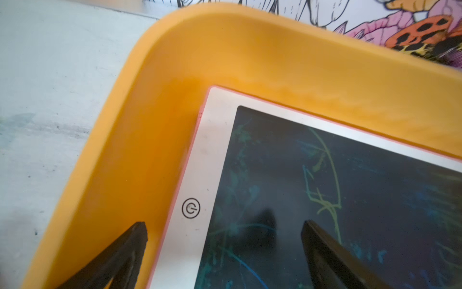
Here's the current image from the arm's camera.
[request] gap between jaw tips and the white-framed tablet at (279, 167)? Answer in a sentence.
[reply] The white-framed tablet at (279, 167) sits 64 mm from the gripper's fingertips.
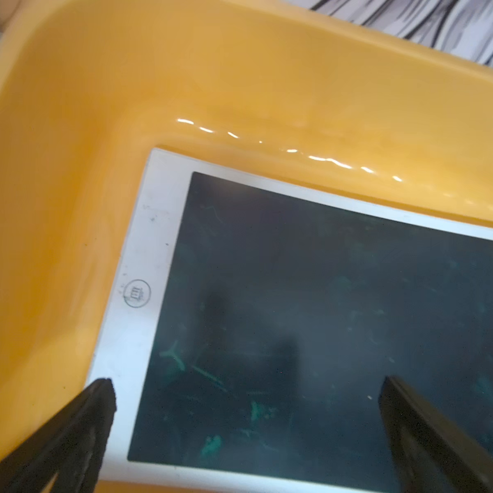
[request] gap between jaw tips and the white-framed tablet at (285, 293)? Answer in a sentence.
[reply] The white-framed tablet at (285, 293) sits 65 mm from the gripper's fingertips.
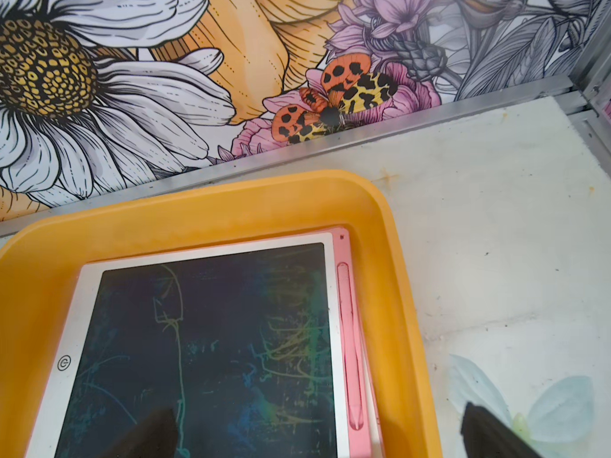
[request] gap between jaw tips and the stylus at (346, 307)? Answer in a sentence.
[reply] The stylus at (346, 307) sits 163 mm from the gripper's fingertips.
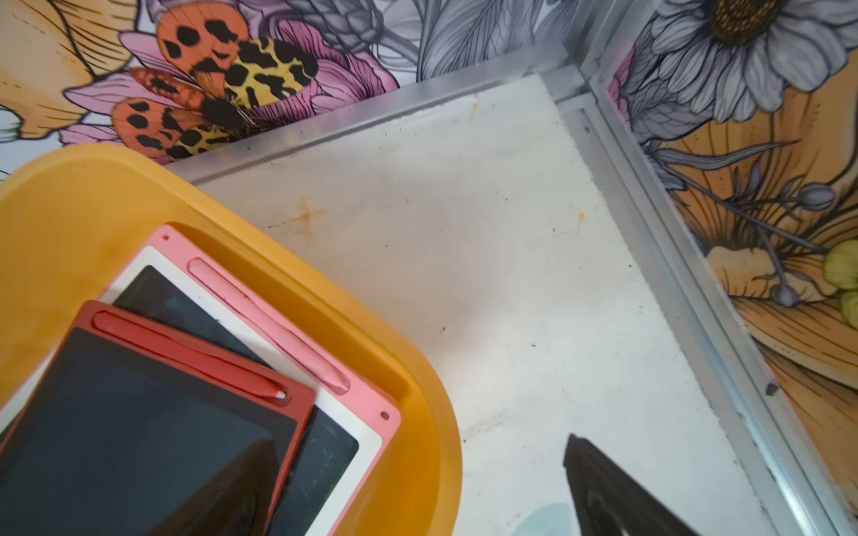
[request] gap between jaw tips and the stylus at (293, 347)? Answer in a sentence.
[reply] The stylus at (293, 347) sits 111 mm from the gripper's fingertips.
